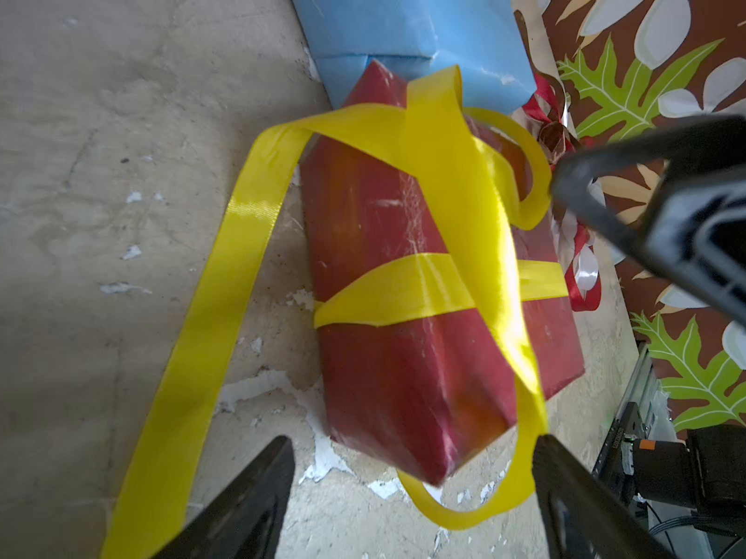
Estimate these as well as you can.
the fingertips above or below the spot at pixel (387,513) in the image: above
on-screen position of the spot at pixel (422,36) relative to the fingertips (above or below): above
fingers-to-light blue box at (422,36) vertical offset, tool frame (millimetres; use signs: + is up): 115
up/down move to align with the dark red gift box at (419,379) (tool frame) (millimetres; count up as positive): 16
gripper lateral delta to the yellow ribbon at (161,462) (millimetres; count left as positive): 88
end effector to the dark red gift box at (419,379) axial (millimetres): 13
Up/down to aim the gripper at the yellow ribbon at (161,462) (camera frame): down
